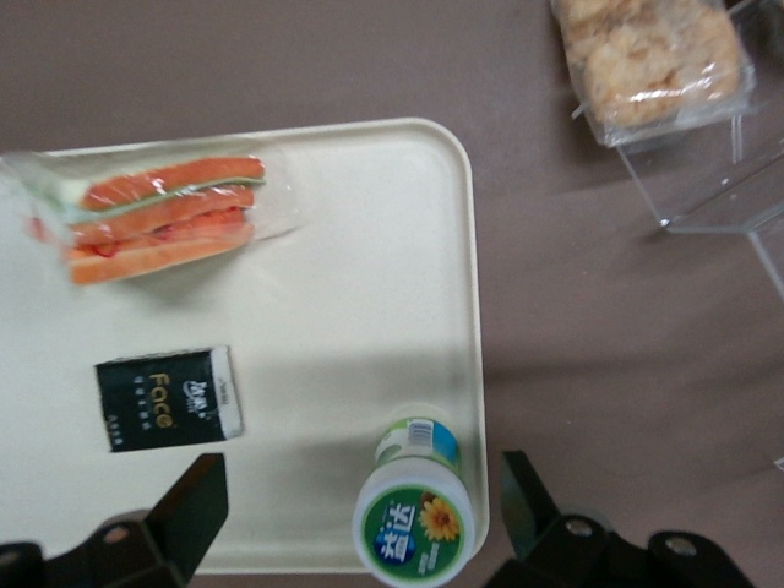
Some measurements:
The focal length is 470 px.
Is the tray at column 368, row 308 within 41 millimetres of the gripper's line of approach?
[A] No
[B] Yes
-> B
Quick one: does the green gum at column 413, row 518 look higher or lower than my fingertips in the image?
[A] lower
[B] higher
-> A
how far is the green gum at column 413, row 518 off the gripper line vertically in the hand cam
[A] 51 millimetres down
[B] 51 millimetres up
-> A
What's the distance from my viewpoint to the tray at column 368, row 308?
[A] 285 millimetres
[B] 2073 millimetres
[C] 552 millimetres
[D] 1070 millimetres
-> A
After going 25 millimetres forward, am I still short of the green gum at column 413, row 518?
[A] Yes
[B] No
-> A
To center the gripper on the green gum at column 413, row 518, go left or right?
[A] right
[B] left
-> A
